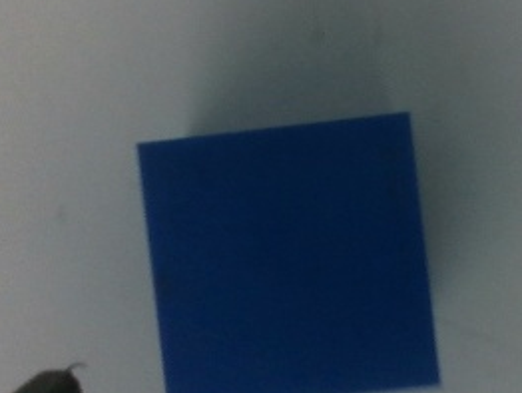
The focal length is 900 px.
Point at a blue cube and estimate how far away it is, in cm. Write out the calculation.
Location: (285, 202)
Edges: (155, 279), (424, 248)
Apparent size = √((424 - 155)² + (279 - 248)²) = 271 px
Physical size ≈ 5.0 cm
Distance from the camera = focal length · physical size / apparent size = 900 · 5.0 / 271 = 16.6 cm
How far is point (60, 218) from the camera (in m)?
0.218
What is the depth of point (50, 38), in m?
0.216
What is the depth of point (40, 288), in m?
0.219
